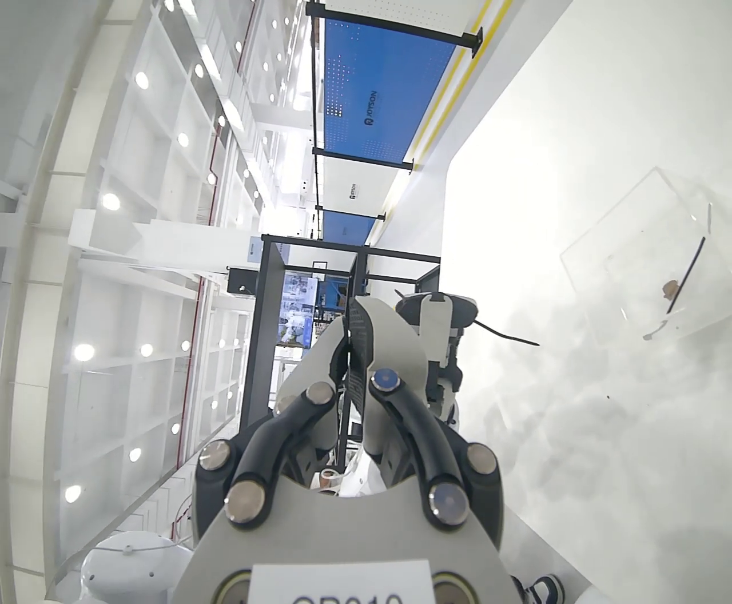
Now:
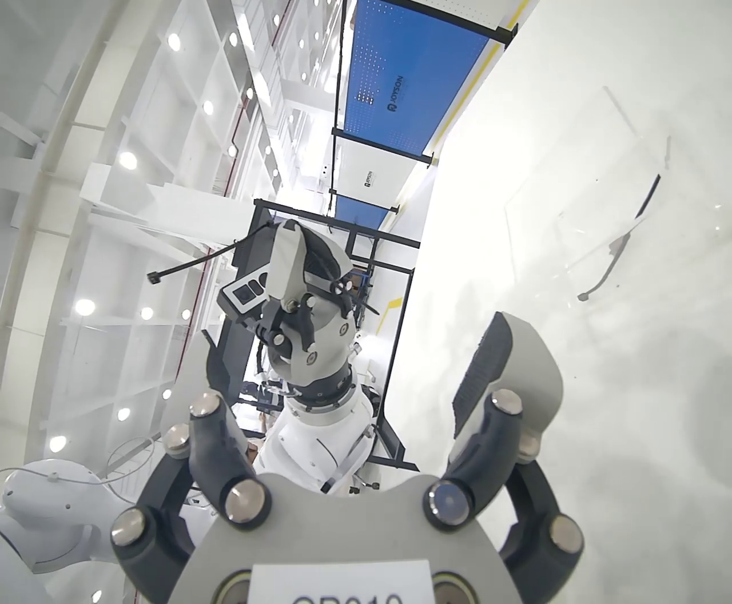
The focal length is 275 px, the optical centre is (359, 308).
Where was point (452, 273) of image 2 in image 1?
[489, 298]
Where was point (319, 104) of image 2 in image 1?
[290, 122]
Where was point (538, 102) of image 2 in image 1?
[560, 143]
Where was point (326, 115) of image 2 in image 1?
[299, 132]
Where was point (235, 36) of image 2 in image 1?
[200, 68]
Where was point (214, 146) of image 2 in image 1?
[193, 176]
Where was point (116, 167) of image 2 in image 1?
[100, 210]
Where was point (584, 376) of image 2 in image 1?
[659, 403]
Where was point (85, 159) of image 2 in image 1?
[68, 206]
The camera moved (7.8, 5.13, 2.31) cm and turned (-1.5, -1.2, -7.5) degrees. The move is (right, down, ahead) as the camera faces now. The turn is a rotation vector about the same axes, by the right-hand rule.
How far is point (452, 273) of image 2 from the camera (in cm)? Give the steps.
Match in image 1: (489, 298)
Lens distortion: small
Without the rotation = (489, 298) rotated by (1.5, 1.2, 7.5) degrees = (497, 308)
Parallax in x = 497 − 452 = 45 px
Pixels from centre = 497 − 359 = 138 px
Depth = (focal length × move right − pixels from centre × move ahead) ÷ parallax = (275 × 7.8 − 138 × 2.31) ÷ 45 = (2145 − 318.78) ÷ 45 = 1826.22 ÷ 45 = 40.6 cm
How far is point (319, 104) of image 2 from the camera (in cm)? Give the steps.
Match in image 1: (290, 122)
Lens distortion: too large to triangulate
Estimated depth ≈ 477.6 cm
